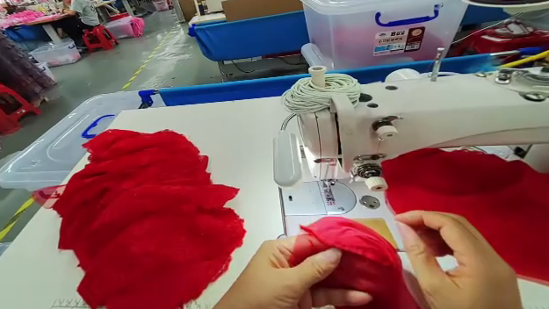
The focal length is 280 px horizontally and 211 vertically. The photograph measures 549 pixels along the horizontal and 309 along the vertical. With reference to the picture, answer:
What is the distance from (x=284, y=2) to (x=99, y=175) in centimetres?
174.7

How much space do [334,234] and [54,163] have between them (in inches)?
32.32

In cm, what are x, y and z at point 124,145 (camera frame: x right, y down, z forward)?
(-23.1, -1.4, 41.7)

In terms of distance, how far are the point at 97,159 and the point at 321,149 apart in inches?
12.80

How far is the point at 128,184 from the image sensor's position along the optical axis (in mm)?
377

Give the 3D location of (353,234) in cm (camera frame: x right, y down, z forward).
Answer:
(6.8, 9.1, 31.3)

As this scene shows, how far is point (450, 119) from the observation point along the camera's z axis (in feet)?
0.918

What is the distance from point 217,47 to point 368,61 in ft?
3.466

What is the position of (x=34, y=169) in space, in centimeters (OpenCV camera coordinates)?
(-67.8, 6.4, 75.1)

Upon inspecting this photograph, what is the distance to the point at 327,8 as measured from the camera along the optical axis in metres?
0.760

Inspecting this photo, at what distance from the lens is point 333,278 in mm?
317

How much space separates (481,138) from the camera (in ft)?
1.040

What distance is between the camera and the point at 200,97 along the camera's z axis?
795mm

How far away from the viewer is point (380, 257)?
305mm

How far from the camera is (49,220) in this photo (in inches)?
16.87

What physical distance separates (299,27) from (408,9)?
1192mm

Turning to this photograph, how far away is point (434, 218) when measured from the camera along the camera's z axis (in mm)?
307
